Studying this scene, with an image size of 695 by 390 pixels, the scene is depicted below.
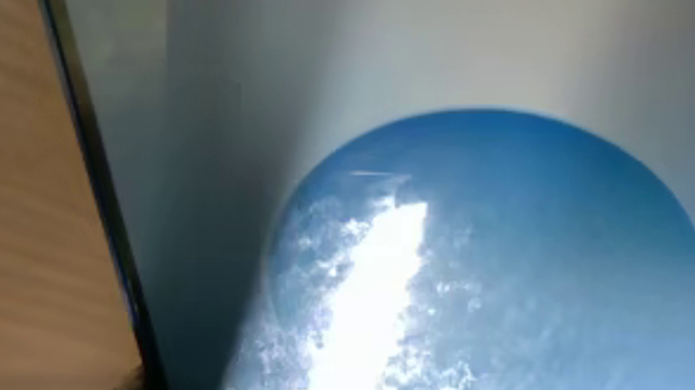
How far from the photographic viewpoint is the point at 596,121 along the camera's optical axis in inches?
2.68

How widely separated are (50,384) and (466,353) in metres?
0.18

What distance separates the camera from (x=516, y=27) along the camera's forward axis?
65 millimetres

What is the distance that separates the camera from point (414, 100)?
0.07m

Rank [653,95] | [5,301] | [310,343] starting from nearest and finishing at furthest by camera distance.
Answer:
[653,95], [310,343], [5,301]

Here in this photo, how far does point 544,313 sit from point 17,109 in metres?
0.10

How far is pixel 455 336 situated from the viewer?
84mm

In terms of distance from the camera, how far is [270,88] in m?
0.07

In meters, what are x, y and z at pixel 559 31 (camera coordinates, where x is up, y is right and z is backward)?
(0.014, 0.018, -0.065)

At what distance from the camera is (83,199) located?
0.16 metres

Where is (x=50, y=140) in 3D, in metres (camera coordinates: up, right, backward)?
(0.010, -0.050, -0.145)

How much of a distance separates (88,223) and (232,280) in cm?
9.4

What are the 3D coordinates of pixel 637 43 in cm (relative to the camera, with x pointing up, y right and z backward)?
(1.3, 2.5, -6.4)

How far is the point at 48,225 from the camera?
0.549 ft

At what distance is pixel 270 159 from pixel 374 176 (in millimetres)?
10

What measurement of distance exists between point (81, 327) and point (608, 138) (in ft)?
0.57

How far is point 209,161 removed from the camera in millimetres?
79

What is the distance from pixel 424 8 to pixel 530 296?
3.2 cm

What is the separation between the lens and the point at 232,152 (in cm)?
7.8

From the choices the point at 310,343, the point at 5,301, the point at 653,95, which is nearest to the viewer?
the point at 653,95

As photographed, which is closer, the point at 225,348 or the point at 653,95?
the point at 653,95
